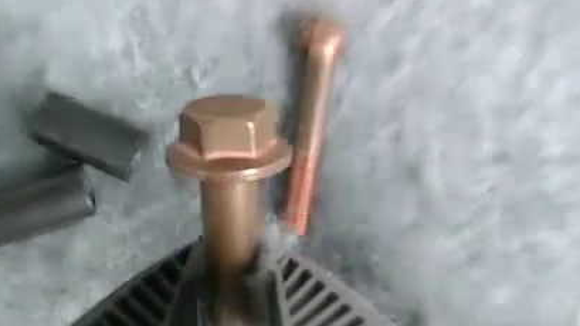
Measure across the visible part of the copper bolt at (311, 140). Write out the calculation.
Actual span ≈ 7.3 cm
Opposite edges: (301, 234), (326, 19)
Apparent span = √((326 - 301)² + (234 - 19)²) = 216 px
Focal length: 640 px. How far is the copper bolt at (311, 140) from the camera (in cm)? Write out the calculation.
Distance = focal length × actual span / apparent span = 640 × 7.3 / 216 = 21.6 cm
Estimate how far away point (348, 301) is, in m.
0.11
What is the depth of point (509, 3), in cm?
23.7
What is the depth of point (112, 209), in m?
0.21
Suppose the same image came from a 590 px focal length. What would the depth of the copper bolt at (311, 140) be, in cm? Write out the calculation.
Distance = focal length × actual span / apparent span = 590 × 7.3 / 216 = 19.9 cm
